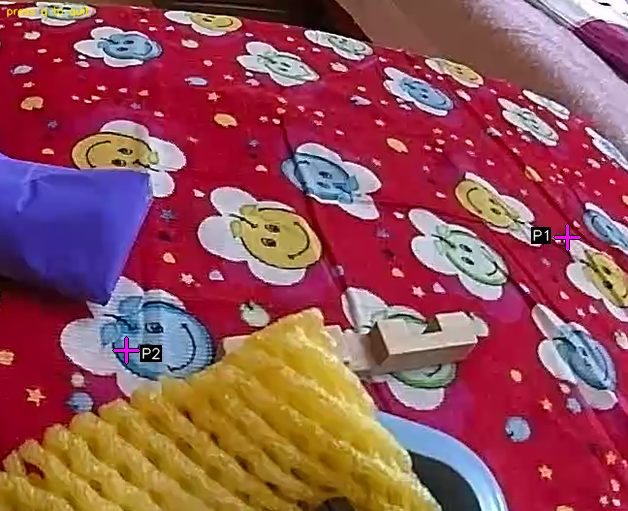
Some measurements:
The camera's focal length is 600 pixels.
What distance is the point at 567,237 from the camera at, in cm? 24.5 centimeters
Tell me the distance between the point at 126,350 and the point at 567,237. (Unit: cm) 19.2 centimeters
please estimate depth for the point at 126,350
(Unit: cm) 14.1 centimeters
